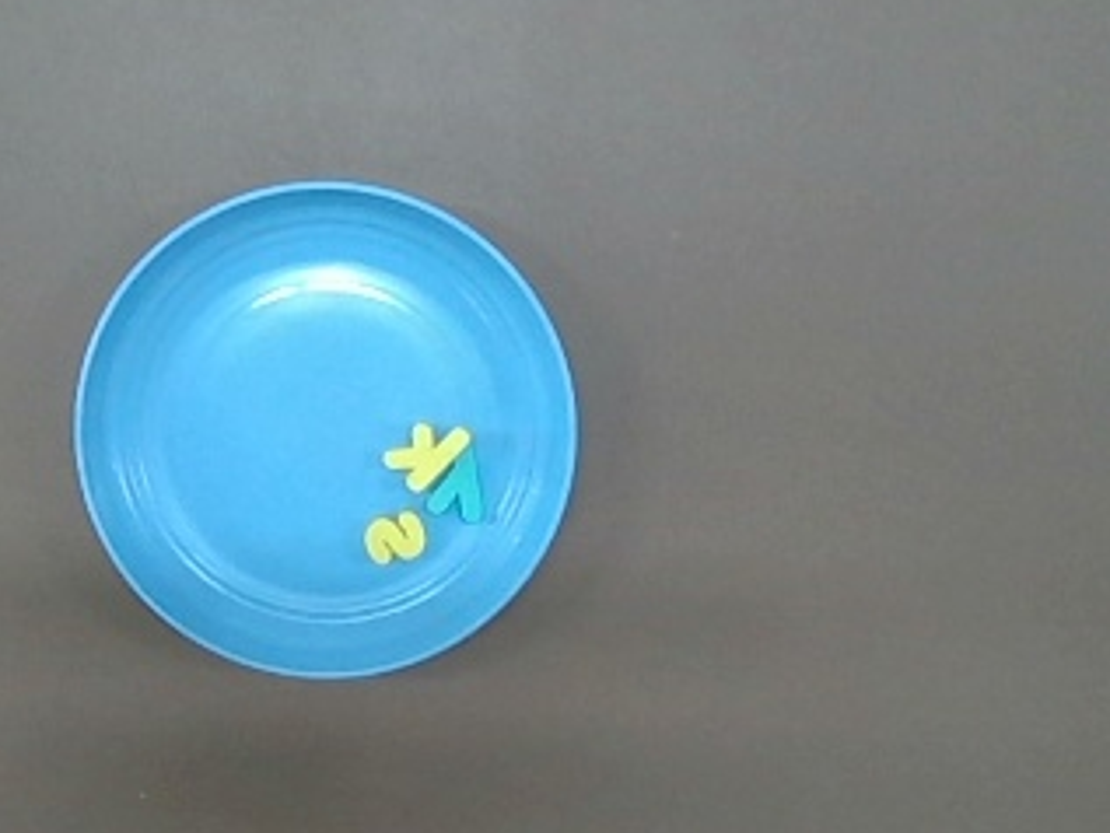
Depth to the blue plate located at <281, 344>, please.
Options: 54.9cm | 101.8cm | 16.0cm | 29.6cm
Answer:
54.9cm
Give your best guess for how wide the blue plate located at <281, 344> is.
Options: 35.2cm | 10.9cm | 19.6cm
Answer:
19.6cm
